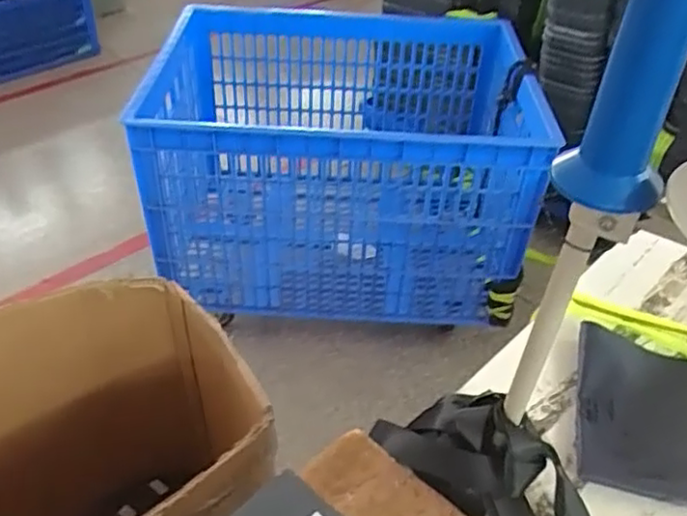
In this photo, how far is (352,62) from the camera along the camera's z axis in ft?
5.923

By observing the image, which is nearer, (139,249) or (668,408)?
(668,408)

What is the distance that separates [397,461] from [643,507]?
7.70 inches

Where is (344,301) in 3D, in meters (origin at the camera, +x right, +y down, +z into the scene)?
(0.003, 0.104, 1.612)

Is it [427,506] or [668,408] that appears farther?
[668,408]

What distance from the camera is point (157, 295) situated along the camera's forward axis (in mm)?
951

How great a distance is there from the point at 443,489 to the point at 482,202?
36.62 inches

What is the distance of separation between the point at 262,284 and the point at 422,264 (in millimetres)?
379

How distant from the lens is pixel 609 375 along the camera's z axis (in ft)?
2.030

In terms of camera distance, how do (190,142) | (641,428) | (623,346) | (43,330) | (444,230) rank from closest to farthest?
(641,428) → (623,346) → (43,330) → (190,142) → (444,230)

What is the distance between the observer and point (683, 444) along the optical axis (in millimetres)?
574

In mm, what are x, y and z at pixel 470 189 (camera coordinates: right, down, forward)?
(258, -139, 1350)

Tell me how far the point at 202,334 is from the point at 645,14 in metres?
0.724

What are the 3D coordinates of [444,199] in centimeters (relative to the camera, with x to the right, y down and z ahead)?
(20.7, -12.1, 136.7)

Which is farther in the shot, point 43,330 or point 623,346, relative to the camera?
point 43,330

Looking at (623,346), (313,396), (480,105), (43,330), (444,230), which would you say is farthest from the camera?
(480,105)

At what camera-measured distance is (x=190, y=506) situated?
0.719 m

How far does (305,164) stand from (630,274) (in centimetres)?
78.0

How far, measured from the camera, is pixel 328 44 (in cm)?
174.3

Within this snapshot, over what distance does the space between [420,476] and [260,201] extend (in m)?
0.988

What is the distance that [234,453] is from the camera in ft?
2.443

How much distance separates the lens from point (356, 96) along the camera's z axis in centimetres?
190.8

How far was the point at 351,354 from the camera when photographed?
176.7 centimetres
